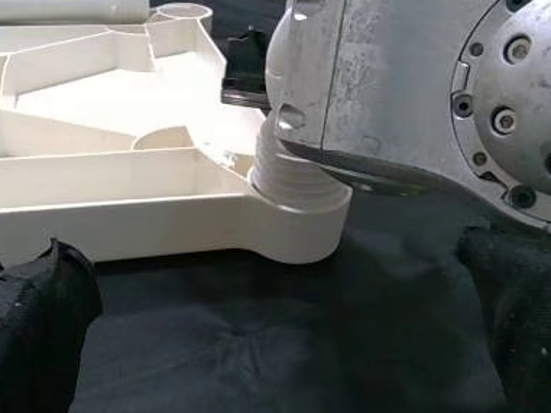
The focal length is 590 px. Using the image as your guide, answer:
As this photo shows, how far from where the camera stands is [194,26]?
0.53 metres

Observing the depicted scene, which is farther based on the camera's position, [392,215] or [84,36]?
[84,36]

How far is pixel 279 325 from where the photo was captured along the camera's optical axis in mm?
261

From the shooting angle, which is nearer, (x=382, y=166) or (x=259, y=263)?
(x=382, y=166)

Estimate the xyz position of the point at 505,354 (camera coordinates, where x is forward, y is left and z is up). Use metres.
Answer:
(0.091, -0.035, -0.022)

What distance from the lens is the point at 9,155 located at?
342 millimetres

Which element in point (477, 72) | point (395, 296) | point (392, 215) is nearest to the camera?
point (477, 72)

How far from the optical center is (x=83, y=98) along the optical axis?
16.79 inches

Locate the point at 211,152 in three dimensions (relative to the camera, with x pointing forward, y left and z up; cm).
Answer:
(32.1, 3.5, 3.0)

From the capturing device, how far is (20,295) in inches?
3.10

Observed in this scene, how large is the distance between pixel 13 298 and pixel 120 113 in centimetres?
34.8

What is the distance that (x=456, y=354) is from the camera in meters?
0.26

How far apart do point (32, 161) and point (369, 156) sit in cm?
20.4

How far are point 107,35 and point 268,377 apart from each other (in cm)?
34.8

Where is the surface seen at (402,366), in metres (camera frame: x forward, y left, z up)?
(0.248, -0.052, -0.066)

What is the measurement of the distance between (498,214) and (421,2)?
0.05 m

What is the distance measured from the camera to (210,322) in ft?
0.85

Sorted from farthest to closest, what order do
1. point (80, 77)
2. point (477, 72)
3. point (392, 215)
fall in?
point (80, 77)
point (392, 215)
point (477, 72)

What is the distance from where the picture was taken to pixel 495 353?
0.310 ft

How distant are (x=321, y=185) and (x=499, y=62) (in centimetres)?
17.2

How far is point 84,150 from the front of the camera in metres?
0.34

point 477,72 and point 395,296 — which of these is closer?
point 477,72

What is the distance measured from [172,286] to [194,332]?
0.03 metres
